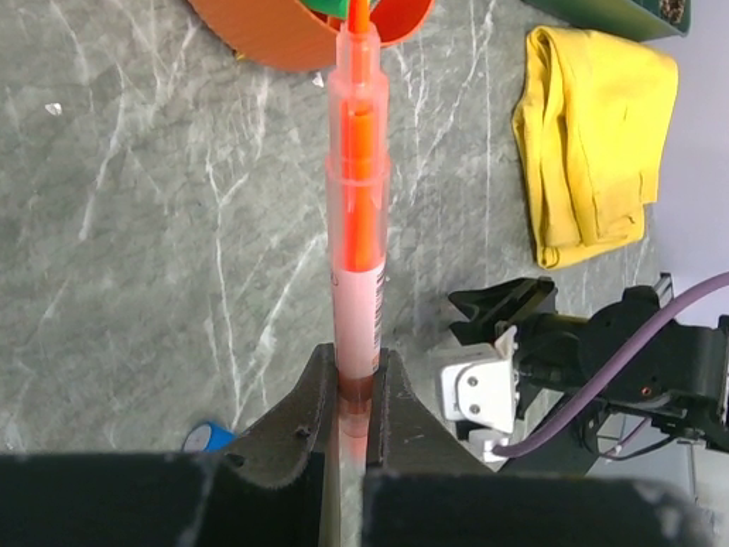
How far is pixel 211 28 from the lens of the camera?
0.325m

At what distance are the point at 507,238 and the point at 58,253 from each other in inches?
16.47

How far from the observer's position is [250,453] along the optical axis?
78 mm

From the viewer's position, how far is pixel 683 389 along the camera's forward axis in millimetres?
280

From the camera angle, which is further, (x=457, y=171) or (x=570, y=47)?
(x=570, y=47)

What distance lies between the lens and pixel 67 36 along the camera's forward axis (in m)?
0.291

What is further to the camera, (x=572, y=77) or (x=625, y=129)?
(x=625, y=129)

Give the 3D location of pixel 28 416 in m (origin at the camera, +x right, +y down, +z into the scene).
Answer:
(-0.169, 0.072, 0.281)

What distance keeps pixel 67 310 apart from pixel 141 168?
0.087m

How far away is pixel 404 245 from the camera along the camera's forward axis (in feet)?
1.530

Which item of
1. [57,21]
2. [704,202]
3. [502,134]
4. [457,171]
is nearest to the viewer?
[57,21]

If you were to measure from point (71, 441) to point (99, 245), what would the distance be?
0.345 ft

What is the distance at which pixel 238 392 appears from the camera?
36.1 cm

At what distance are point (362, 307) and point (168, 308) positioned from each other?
255 mm

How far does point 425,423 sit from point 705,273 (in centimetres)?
95.7

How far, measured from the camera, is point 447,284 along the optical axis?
1.656 ft

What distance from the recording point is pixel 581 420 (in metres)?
0.677

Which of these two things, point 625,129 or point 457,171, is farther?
point 625,129

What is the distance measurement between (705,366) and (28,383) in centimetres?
34.7

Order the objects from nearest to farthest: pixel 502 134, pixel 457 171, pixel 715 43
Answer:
pixel 457 171 < pixel 502 134 < pixel 715 43

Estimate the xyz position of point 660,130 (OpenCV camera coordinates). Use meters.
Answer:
(0.388, -0.187, 0.711)

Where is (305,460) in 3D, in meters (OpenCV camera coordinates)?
(-0.008, 0.025, 0.075)

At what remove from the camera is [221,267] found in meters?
0.352
